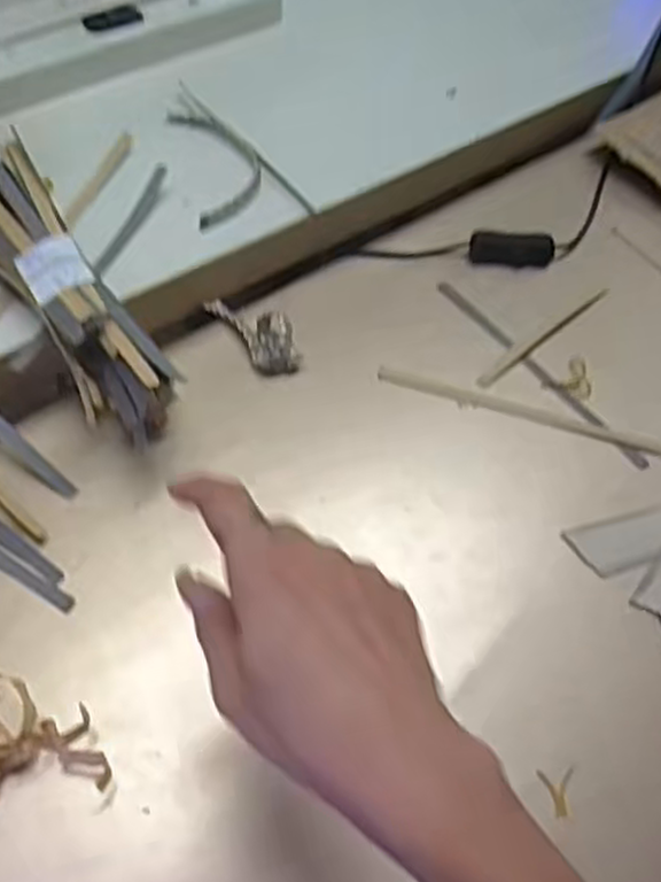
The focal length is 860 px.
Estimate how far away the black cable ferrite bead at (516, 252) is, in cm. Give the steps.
Edge pixels: (468, 247), (555, 252)
Actual size ≈ 6.4 cm
Size in pixels = √((555 − 468)² + (252 − 247)²) = 87 px
Depth = focal length × actual size / size in pixels = 860 × 6.4 / 87 = 63.3 cm
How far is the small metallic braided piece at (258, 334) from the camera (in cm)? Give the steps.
Edge pixels: (217, 299), (280, 374)
Actual size ≈ 6.6 cm
Size in pixels = √((280 − 217)² + (374 − 299)²) = 98 px
Depth = focal length × actual size / size in pixels = 860 × 6.6 / 98 = 57.9 cm
